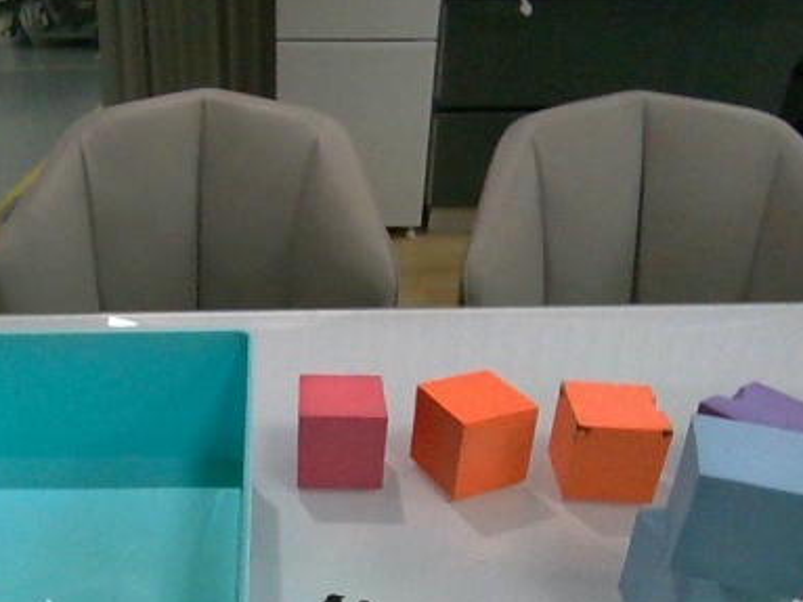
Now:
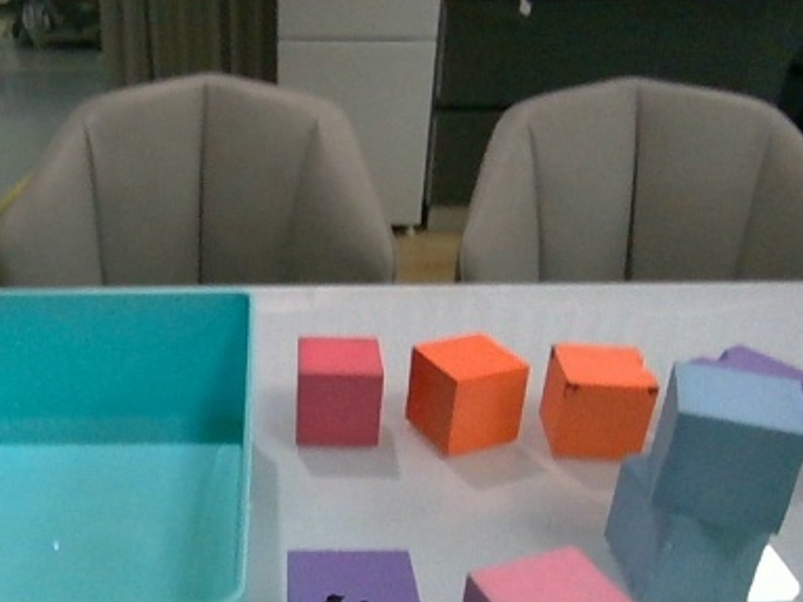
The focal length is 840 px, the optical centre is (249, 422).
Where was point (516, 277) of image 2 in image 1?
[522, 300]
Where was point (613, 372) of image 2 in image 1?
[625, 413]
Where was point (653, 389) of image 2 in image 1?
[667, 431]
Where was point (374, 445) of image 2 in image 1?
[378, 488]
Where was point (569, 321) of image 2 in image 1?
[578, 350]
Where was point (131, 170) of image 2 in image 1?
[127, 188]
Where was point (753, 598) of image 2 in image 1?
out of view
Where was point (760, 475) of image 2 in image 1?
[785, 541]
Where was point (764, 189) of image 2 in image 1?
[773, 205]
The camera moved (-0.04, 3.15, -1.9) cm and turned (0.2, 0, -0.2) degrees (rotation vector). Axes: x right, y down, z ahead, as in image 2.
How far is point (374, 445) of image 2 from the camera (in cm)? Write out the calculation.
Same point in image 1: (378, 488)
Lens distortion: small
With the camera's turn undone = (378, 488) rotated by (-0.2, 0, 0.2) degrees = (378, 491)
Parallax in y = 491 − 445 = 46 px
Pixels from centre = 491 − 422 = 69 px
Depth = (focal length × move down − pixels from centre × move ahead) ÷ parallax = (840 × 3.15 − 69 × (-1.9)) ÷ 46 = (2646 − (-131.1)) ÷ 46 = 2777.1 ÷ 46 = 60.4 cm
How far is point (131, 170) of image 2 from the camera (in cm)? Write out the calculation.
Same point in image 1: (127, 188)
Lens distortion: small
With the camera's turn undone = (127, 188) rotated by (-0.2, 0, 0.2) degrees = (128, 191)
Parallax in y = 191 − 170 = 21 px
Pixels from centre = 191 − 422 = -231 px
Depth = (focal length × move down − pixels from centre × move ahead) ÷ parallax = (840 × 3.15 − (-231) × (-1.9)) ÷ 21 = (2646 − 438.9) ÷ 21 = 2207.1 ÷ 21 = 105.1 cm
